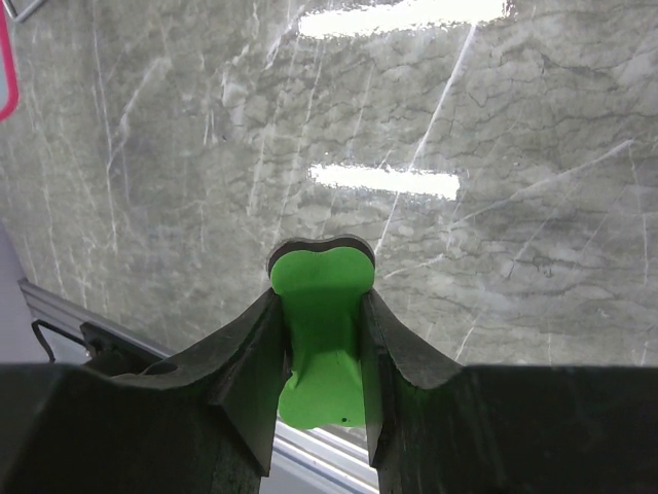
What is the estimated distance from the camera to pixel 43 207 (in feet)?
1.671

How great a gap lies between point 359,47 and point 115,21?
0.215 meters

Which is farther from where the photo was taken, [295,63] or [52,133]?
[52,133]

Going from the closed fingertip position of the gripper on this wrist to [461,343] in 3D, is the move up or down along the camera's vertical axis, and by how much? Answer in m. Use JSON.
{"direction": "down", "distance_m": 0.045}

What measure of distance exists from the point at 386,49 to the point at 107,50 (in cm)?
24.9

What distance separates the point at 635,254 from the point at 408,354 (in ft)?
0.543

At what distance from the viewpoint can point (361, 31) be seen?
0.214 m

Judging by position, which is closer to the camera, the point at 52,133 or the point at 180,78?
the point at 180,78

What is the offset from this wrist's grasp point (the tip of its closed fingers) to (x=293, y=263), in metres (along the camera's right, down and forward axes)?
(-0.008, -0.013, -0.023)

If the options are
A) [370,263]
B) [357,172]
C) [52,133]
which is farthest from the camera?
[52,133]

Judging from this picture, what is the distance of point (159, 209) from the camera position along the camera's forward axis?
14.82 inches

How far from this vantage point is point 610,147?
17.7 centimetres

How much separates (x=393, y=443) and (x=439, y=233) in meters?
0.215

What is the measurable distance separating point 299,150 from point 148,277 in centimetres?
26.8

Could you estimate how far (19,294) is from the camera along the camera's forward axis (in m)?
0.681

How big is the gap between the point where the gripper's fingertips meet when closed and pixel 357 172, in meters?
0.120

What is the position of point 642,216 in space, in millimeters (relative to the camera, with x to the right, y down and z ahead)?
(138, -13, 181)

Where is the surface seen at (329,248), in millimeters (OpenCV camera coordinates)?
(-2, 1, 127)

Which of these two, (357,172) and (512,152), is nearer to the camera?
(512,152)

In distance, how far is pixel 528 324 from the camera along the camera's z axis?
0.230 metres

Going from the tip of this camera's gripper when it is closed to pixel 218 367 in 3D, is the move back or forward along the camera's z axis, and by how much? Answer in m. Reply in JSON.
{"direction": "back", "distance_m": 0.074}

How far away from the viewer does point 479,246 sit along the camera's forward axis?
0.227 meters

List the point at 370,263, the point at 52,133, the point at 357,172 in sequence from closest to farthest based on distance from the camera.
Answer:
the point at 370,263 < the point at 357,172 < the point at 52,133

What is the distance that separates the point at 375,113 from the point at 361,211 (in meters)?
0.062

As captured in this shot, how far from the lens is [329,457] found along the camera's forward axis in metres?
0.062

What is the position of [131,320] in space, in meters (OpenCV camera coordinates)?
(-0.260, 0.095, 0.507)

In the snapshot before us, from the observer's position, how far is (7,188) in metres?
0.547
